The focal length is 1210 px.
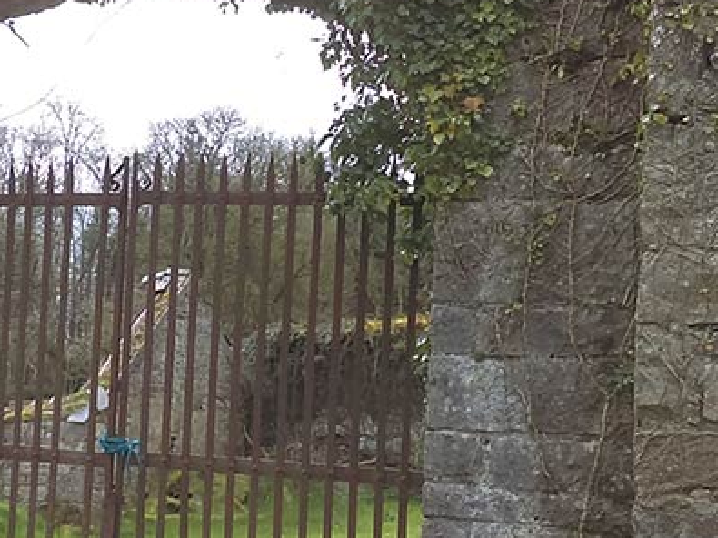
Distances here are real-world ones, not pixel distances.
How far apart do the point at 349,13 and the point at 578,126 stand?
0.89m

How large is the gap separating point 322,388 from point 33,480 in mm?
4939

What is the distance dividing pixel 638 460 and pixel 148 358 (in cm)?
217

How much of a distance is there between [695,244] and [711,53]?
1.73 feet

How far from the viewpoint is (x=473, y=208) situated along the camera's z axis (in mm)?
4342

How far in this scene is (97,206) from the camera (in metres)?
5.19

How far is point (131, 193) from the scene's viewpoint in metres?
5.06

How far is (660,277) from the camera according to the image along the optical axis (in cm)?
344

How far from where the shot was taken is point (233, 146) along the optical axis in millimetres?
15471

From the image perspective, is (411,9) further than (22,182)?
No

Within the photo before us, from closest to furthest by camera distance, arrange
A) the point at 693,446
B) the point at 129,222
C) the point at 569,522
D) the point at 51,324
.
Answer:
the point at 693,446 → the point at 569,522 → the point at 129,222 → the point at 51,324

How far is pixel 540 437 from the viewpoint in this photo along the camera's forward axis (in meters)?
4.18

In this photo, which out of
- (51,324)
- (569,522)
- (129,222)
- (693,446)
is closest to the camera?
(693,446)

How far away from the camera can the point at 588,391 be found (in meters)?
4.17

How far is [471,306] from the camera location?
169 inches

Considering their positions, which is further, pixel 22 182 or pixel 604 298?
pixel 22 182

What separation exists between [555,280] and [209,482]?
1.61m

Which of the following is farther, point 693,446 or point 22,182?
point 22,182

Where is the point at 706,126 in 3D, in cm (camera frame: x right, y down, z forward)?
(92, -38, 347)

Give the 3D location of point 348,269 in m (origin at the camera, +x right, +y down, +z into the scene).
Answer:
(-0.09, 0.01, 9.10)

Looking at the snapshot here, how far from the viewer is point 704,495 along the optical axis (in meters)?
3.35

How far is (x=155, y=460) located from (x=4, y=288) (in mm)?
1071

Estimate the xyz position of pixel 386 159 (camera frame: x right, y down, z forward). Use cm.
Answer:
(9, -41, 459)
